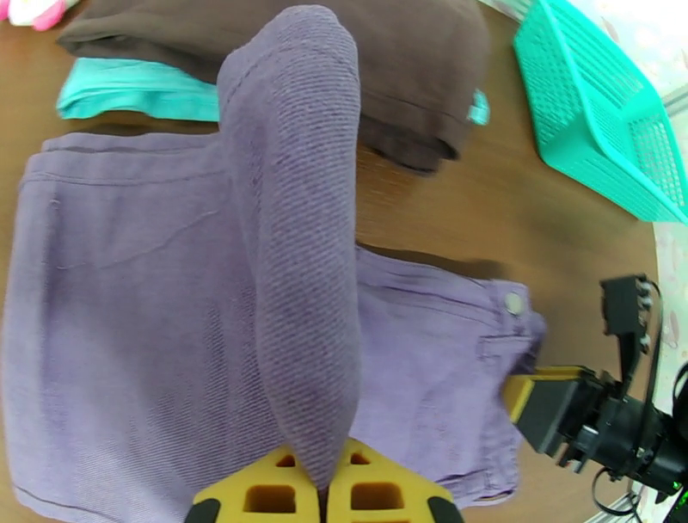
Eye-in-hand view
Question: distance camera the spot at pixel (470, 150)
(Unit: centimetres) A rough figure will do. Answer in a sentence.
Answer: In this image, the depth of the spot at pixel (470, 150) is roughly 30 cm.

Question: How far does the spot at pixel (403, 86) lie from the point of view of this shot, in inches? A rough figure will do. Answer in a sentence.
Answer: The distance from the camera to the spot at pixel (403, 86) is 9 in.

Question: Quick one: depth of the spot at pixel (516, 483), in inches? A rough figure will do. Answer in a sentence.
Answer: The distance from the camera to the spot at pixel (516, 483) is 9 in.

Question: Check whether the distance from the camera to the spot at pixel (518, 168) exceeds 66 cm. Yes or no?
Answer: No.

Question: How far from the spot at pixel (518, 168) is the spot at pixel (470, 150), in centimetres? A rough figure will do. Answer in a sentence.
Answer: The actual distance between the spot at pixel (470, 150) and the spot at pixel (518, 168) is close to 6 cm.

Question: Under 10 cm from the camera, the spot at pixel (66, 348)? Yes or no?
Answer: No.

